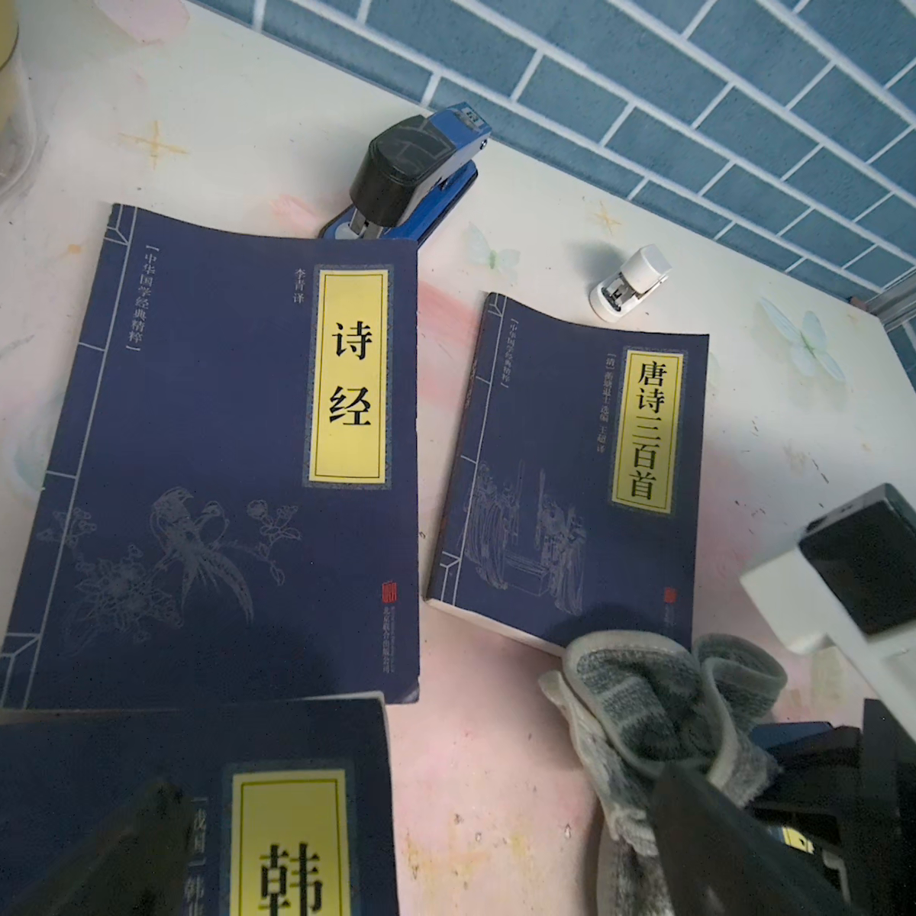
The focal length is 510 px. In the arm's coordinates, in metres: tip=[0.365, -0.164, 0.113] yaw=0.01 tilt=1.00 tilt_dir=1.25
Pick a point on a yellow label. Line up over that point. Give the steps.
Yellow label: pixel (288, 812)
Where the gripper would land: (353, 774)
Error right in the image ≈ -0.013 m
Error up in the image ≈ -0.007 m
Image right, in the arm's axes = (cos(yaw), sin(yaw)) = (cos(0.01), sin(0.01)) = (1.000, 0.010)
Image up, in the arm's axes = (-sin(yaw), cos(yaw)) = (-0.010, 1.000)
Move = error right × image right + error up × image up = -0.013 × (1.000, 0.010) + (-0.007) × (-0.010, 1.000) = (-0.013, -0.007) m
New position = tip + move = (0.365, -0.164) + (-0.013, -0.007) = (0.352, -0.171) m
Length of the move = √((-0.013)² + (-0.007)²) = 0.015 m
Lined up to begin with (within 0.02 m)? 0.015 < 0.02, so yes
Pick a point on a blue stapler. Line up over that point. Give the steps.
Blue stapler: pixel (415, 176)
Where the gripper would land: (353, 774)
Error right in the image ≈ 0.015 m
Error up in the image ≈ 0.217 m
Image right, in the arm's axes = (cos(yaw), sin(yaw)) = (cos(0.01), sin(0.01)) = (1.000, 0.010)
Image up, in the arm's axes = (-sin(yaw), cos(yaw)) = (-0.010, 1.000)
Move = error right × image right + error up × image up = 0.015 × (1.000, 0.010) + 0.217 × (-0.010, 1.000) = (0.013, 0.217) m
New position = tip + move = (0.365, -0.164) + (0.013, 0.217) = (0.378, 0.053) m
Length of the move = √(0.013² + 0.217²) = 0.217 m
Lined up to begin with (within 0.02 m)? 0.217 ≥ 0.02, so no
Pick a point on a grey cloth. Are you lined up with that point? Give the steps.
Grey cloth: pixel (654, 704)
Where the gripper would land: (353, 774)
Error right in the image ≈ 0.135 m
Error up in the image ≈ 0.021 m
Image right, in the arm's axes = (cos(yaw), sin(yaw)) = (cos(0.01), sin(0.01)) = (1.000, 0.010)
Image up, in the arm's axes = (-sin(yaw), cos(yaw)) = (-0.010, 1.000)
Move = error right × image right + error up × image up = 0.135 × (1.000, 0.010) + 0.021 × (-0.010, 1.000) = (0.135, 0.022) m
New position = tip + move = (0.365, -0.164) + (0.135, 0.022) = (0.500, -0.142) m
Length of the move = √(0.135² + 0.022²) = 0.137 m
Lined up (within 0.02 m)? 0.137 ≥ 0.02, so no
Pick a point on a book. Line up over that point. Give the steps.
Book: pixel (568, 539)
Where the gripper would land: (353, 774)
Error right in the image ≈ 0.124 m
Error up in the image ≈ 0.094 m
Image right, in the arm's axes = (cos(yaw), sin(yaw)) = (cos(0.01), sin(0.01)) = (1.000, 0.010)
Image up, in the arm's axes = (-sin(yaw), cos(yaw)) = (-0.010, 1.000)
Move = error right × image right + error up × image up = 0.124 × (1.000, 0.010) + 0.094 × (-0.010, 1.000) = (0.123, 0.095) m
New position = tip + move = (0.365, -0.164) + (0.123, 0.095) = (0.488, -0.069) m
Length of the move = √(0.123² + 0.095²) = 0.155 m
Lined up to begin with (within 0.02 m)? 0.155 ≥ 0.02, so no
